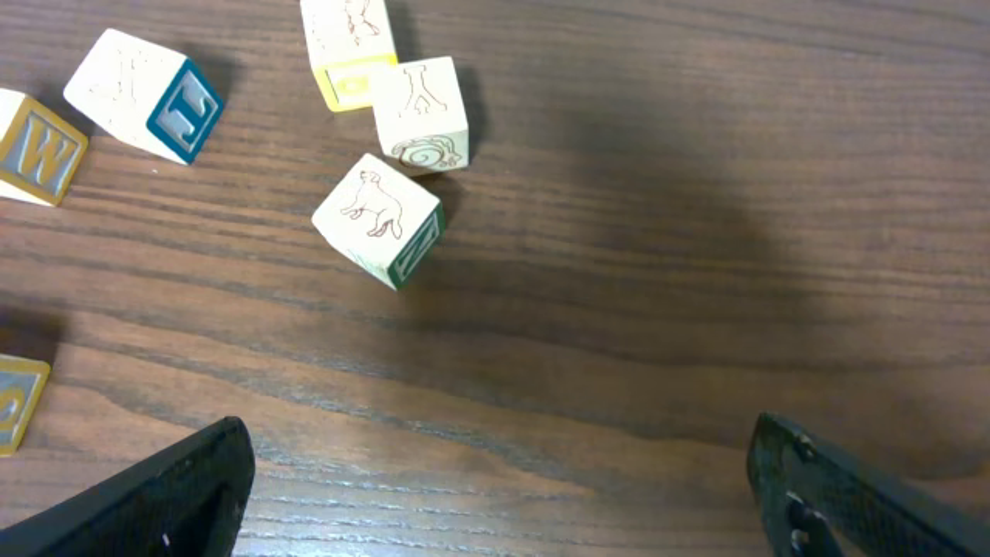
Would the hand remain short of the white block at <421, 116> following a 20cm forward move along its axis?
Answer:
No.
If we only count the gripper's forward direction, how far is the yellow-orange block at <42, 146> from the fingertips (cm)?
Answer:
10.4cm.
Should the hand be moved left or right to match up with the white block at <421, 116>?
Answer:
Left.
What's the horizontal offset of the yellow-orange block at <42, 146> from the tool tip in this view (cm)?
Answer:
Left 15.7cm.
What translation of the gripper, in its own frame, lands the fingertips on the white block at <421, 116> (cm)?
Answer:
Left 2.4cm; up 5.0cm; forward 10.3cm.
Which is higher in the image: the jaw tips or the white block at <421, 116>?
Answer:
The white block at <421, 116>.
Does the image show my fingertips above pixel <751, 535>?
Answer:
Yes.
